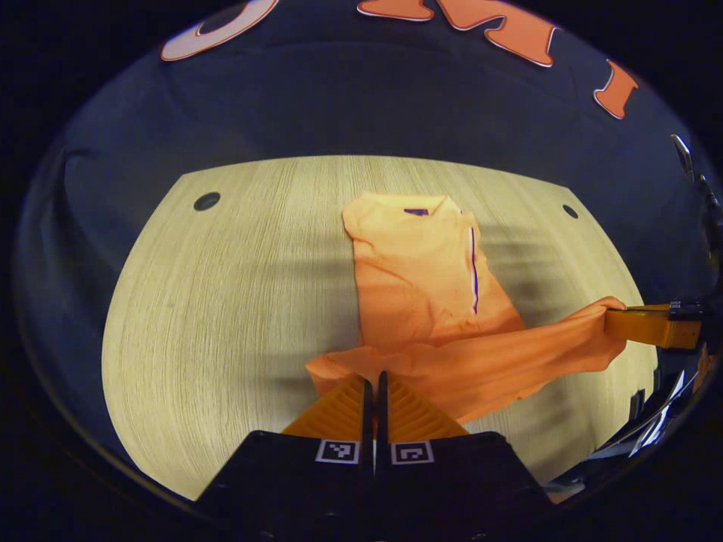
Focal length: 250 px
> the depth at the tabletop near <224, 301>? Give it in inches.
11.0 inches
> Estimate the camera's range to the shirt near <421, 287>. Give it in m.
0.278 meters
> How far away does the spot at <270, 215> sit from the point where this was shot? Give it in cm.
37.9 centimeters
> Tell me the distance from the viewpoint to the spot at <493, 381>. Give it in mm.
157 millimeters
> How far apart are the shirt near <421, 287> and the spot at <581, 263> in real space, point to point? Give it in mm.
328 millimeters
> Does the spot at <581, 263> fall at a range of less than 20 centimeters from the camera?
no
